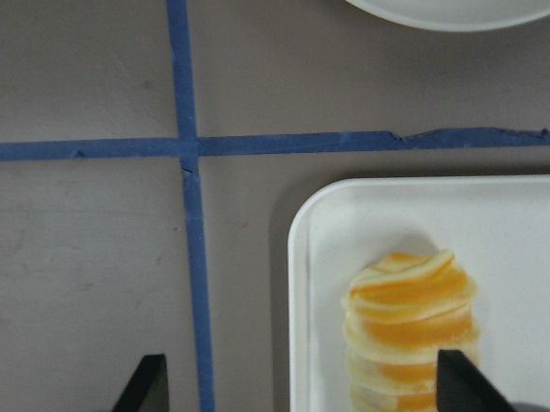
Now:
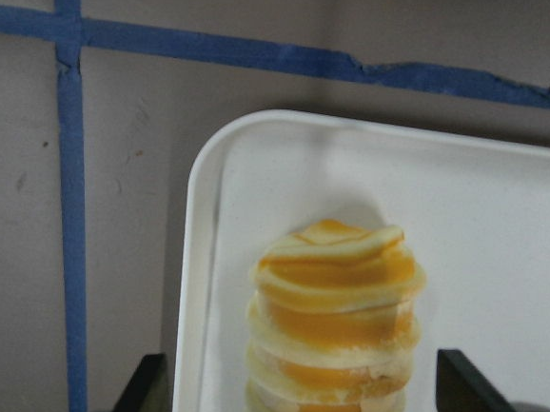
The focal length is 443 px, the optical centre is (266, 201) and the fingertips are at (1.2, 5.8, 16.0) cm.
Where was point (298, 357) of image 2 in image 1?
[392, 358]
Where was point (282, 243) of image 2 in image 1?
[364, 275]
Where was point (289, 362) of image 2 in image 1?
[386, 364]
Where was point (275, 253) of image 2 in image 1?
[362, 283]
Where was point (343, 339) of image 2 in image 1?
[424, 340]
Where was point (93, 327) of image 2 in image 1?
[219, 366]
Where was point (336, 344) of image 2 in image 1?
[419, 345]
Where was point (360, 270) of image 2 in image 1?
[427, 287]
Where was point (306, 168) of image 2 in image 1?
[371, 217]
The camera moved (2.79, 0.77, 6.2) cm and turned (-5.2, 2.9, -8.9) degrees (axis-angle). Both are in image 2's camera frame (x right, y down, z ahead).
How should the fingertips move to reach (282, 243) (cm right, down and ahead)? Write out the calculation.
Match in image 1: (364, 275)
Lens distortion: small
Without the rotation = (364, 275) rotated by (5.2, -2.9, 8.9) degrees = (331, 246)
Disparity in x = 331 - 282 = 49 px
Pixels from centre = 331 - 266 = 65 px
Depth = (focal length * move right - pixels from centre * move ahead) / disparity = (443 * 2.79 - 65 * 6.2) / 49 = (1235.97 - 403) / 49 = 832.97 / 49 = 17.0 cm
Right of the camera = (x - centre x) * depth / focal length = (282 - 266) * 17.0 / 443 = 0.6 cm
Down from the camera = (y - centre y) * depth / focal length = (243 - 201) * 17.0 / 443 = 1.6 cm
From the fingertips = (right, down, depth) - fingertips = (0.6, 1.6, 17.0) - (1.2, 5.8, 16.0) = (-0.6, -4.2, 1.0) cm
Between the fingers? no
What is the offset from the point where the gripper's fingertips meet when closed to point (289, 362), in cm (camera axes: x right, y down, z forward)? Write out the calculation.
Match in image 1: (386, 364)
Lens distortion: small
Without the rotation = (386, 364) rotated by (5.2, -2.9, 8.9) degrees = (337, 332)
Disparity in x = 337 - 289 = 48 px
Pixels from centre = 337 - 266 = 71 px
Depth = (focal length * move right - pixels from centre * move ahead) / disparity = (443 * 2.79 - 71 * 6.2) / 48 = (1235.97 - 440.2) / 48 = 795.77 / 48 = 16.6 cm
Right of the camera = (x - centre x) * depth / focal length = (289 - 266) * 16.6 / 443 = 0.9 cm
Down from the camera = (y - centre y) * depth / focal length = (362 - 201) * 16.6 / 443 = 6.0 cm
From the fingertips = (right, down, depth) - fingertips = (0.9, 6.0, 16.6) - (1.2, 5.8, 16.0) = (-0.3, 0.2, 0.6) cm
Between the fingers? maybe
